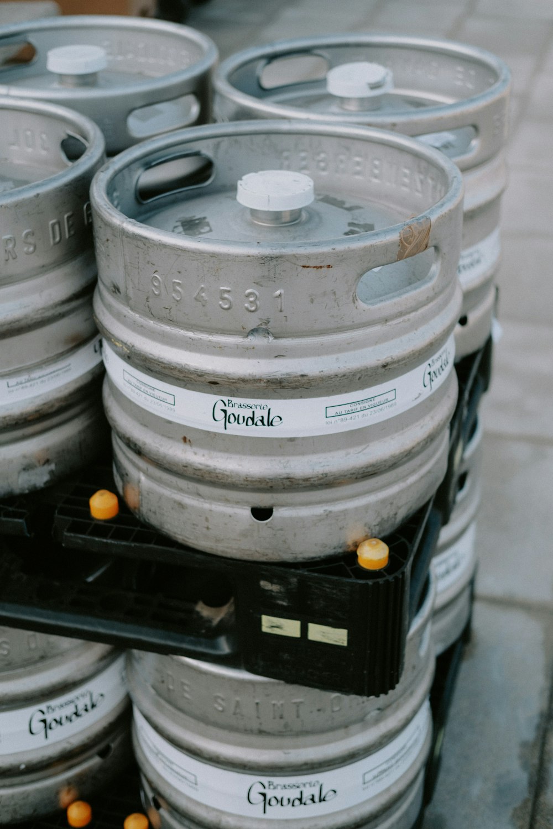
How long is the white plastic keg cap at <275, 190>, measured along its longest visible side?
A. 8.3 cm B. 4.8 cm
A.
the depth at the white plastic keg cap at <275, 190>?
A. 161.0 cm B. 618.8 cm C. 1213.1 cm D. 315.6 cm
A.
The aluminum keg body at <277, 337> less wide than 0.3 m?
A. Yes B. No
B.
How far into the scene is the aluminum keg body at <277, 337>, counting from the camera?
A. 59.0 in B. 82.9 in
A.
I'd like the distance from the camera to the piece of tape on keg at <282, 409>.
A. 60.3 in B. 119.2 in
A.
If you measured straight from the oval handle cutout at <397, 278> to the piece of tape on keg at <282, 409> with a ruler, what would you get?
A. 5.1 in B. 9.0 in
B.
